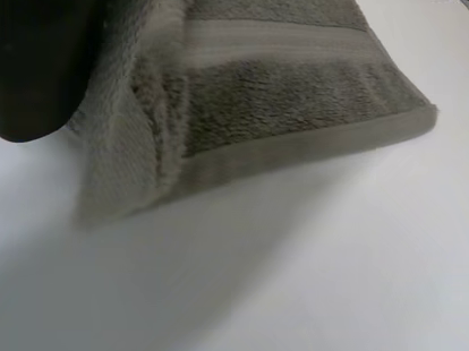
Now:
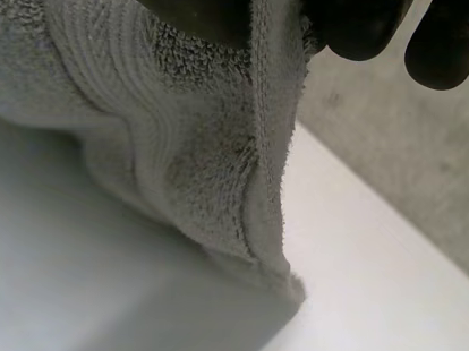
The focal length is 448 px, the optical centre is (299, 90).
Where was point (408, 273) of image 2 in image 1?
out of view
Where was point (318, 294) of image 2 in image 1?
[442, 125]
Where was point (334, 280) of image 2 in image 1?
[459, 117]
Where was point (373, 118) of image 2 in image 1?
out of view
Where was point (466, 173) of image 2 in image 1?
out of view
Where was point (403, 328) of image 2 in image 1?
out of view
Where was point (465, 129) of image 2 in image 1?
out of view
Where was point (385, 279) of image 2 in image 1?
out of view
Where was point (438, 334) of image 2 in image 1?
out of view
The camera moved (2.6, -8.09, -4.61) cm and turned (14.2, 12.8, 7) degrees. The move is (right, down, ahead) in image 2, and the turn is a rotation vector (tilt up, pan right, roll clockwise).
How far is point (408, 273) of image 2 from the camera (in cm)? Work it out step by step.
Same point in image 1: out of view, so can't triangulate
Estimated depth: about 57.0 cm
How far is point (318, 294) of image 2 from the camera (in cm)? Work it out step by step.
Same point in image 1: (442, 125)
Lens distortion: small
Corrected for the turn = (442, 125) rotated by (-14.2, -12.8, -7) degrees = (351, 225)
Disparity in y = 225 - 294 = -69 px
Pixels from centre = 225 - 90 = 135 px
Depth = (focal length * move down - pixels from centre * move ahead) / disparity = (448 * (-8.09) - 135 * (-4.61)) / (-69) = (-3624.32 - (-622.35)) / (-69) = -3001.97 / (-69) = 43.5 cm
